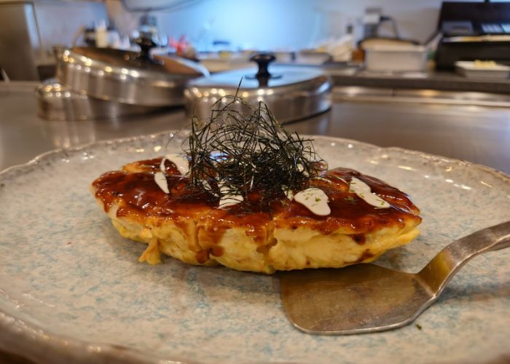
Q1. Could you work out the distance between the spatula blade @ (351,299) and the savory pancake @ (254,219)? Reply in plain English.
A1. roughly 6.9 cm

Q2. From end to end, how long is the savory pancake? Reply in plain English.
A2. around 18.2 cm

